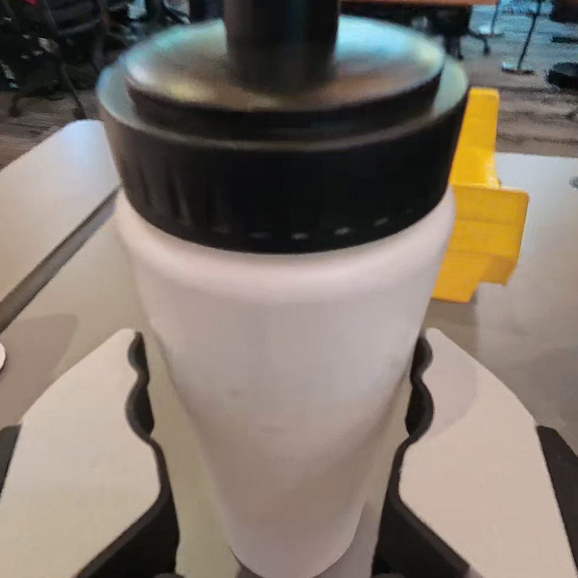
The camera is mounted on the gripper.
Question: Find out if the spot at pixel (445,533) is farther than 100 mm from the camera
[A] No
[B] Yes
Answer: [A]

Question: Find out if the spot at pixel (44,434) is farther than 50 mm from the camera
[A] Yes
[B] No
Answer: [A]

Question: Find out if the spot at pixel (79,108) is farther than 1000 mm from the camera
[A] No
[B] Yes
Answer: [B]

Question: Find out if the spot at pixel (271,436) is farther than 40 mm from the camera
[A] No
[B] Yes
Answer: [B]

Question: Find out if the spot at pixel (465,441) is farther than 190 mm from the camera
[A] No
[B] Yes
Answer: [A]

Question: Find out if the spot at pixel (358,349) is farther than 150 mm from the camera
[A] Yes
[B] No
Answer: [B]

